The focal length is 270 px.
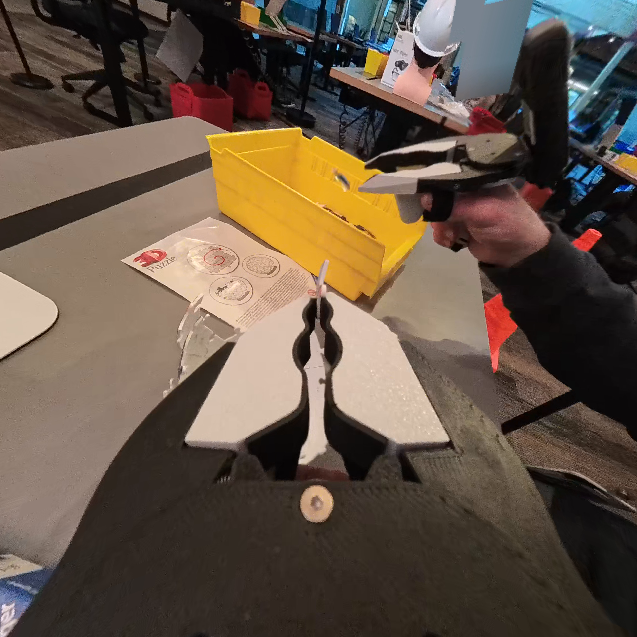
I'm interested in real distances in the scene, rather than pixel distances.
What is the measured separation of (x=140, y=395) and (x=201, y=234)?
0.792ft

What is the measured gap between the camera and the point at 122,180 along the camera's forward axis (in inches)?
16.25

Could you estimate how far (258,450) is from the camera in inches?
2.56

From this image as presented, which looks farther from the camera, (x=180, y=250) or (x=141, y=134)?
(x=141, y=134)

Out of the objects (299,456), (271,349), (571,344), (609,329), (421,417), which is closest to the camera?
(421,417)

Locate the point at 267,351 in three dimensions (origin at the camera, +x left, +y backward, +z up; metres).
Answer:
(0.017, -0.090, -0.011)

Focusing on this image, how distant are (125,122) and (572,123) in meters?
5.861

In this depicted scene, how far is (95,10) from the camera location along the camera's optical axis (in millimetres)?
1544

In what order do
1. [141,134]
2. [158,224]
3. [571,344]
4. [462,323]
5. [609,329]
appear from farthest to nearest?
1. [141,134]
2. [462,323]
3. [158,224]
4. [571,344]
5. [609,329]

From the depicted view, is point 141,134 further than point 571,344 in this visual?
Yes

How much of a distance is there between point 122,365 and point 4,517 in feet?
0.366

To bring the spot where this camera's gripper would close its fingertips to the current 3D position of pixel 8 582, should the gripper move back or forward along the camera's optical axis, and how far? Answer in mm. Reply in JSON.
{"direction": "back", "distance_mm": 21}

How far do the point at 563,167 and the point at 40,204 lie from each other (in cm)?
58.4

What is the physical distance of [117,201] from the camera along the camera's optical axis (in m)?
0.378

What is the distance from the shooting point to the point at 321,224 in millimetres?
324

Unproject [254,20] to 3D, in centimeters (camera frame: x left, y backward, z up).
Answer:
(56.6, -236.9, 264.5)

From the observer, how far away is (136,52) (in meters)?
3.242

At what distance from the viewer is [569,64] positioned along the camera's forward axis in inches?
7.89

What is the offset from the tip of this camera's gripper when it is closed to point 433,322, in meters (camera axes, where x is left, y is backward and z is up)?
(-0.171, -0.254, -0.016)

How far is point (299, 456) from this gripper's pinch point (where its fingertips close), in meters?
0.155

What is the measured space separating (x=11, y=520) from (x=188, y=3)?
273.8 centimetres

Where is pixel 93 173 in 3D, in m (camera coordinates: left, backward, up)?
(0.341, -0.404, 0.220)

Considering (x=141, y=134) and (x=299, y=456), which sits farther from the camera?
(x=141, y=134)

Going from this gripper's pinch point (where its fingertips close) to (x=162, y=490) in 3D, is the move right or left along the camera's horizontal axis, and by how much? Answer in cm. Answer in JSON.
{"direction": "left", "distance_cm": 3.2}

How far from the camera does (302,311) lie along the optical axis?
11.1 centimetres

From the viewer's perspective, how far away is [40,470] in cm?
18.1

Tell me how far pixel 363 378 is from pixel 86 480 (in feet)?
0.730
